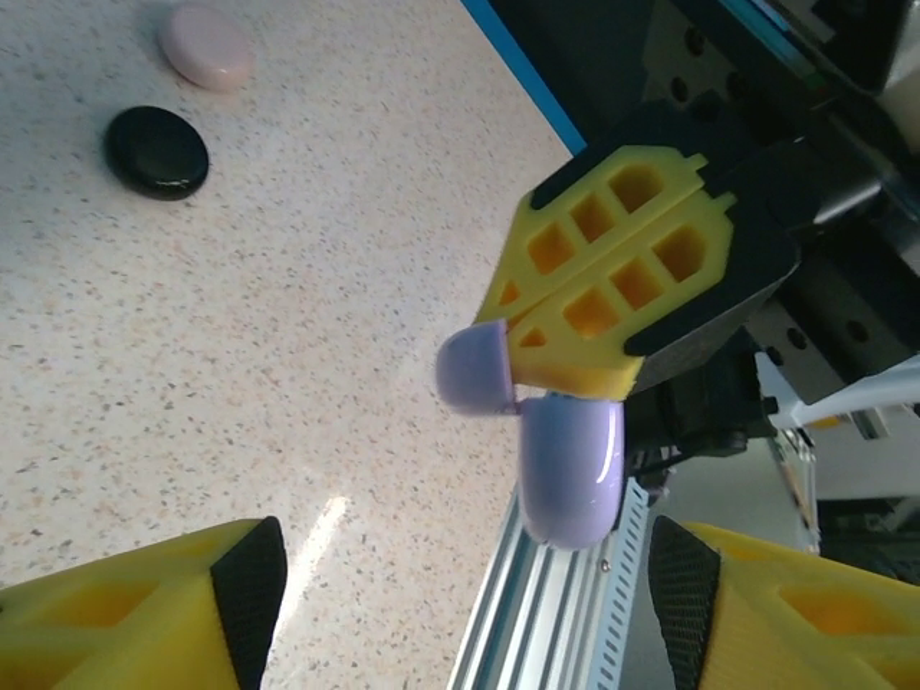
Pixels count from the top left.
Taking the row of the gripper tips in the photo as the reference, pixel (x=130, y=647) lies below it.
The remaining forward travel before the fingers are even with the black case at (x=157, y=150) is 0.22 m.
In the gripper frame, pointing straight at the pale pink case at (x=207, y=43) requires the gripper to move up.
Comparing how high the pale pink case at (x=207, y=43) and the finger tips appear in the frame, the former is higher.
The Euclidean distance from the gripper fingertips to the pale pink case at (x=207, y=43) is 0.33 m.
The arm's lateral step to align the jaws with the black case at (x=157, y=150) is 0.16 m to the left.
